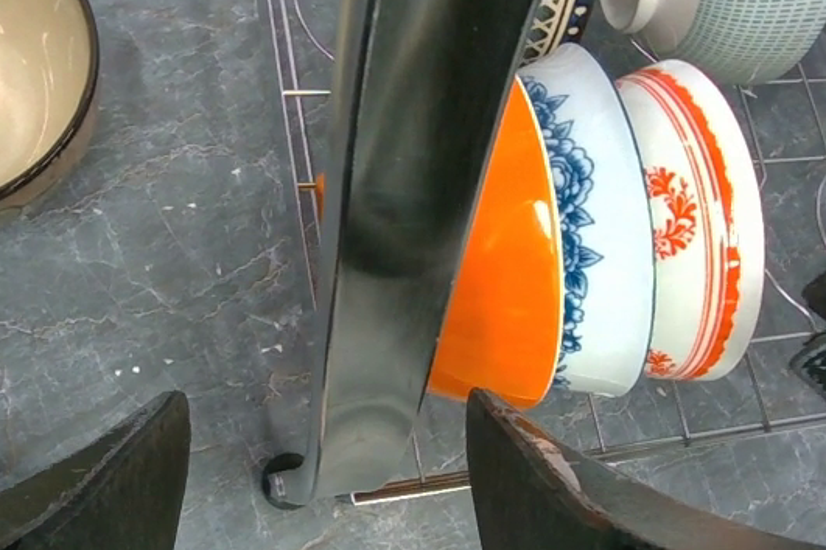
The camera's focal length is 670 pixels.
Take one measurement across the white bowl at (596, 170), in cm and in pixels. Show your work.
Actual span ≈ 10.6 cm
Edge pixels: (572, 43), (613, 395)
Span in the image = sqrt((613 - 572)^2 + (395 - 43)^2) = 354 px
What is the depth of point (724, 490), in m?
0.319
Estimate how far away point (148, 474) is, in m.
0.114
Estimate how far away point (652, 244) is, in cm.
17.5
